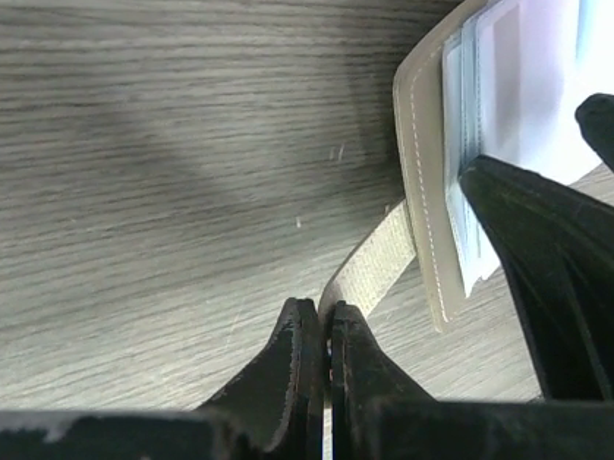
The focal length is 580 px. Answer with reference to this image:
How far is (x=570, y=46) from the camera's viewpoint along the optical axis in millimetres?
179

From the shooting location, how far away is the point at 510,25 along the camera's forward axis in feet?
0.50

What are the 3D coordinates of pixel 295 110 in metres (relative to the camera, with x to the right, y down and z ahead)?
(-0.003, -0.030, 0.143)

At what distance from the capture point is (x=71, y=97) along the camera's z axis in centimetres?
11.2

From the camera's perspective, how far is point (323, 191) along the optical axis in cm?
16.2

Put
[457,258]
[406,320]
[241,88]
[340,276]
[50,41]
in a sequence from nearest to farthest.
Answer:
1. [50,41]
2. [241,88]
3. [340,276]
4. [457,258]
5. [406,320]

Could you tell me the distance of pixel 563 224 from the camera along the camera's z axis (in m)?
0.13

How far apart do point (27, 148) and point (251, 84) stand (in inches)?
1.93

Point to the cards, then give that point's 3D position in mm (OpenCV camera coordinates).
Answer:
(532, 50), at (66, -52, 164)

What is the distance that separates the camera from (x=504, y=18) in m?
0.15

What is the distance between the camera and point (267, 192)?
15.1cm

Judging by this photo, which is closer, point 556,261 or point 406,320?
point 556,261

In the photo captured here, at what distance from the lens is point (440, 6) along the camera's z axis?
0.508 feet

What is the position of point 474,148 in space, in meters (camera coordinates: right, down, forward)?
(0.048, -0.023, 0.163)

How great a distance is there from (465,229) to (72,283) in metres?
0.11

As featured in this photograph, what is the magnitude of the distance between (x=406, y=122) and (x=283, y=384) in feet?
0.27

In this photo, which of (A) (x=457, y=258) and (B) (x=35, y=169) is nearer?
(B) (x=35, y=169)

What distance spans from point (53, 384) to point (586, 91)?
0.625 ft
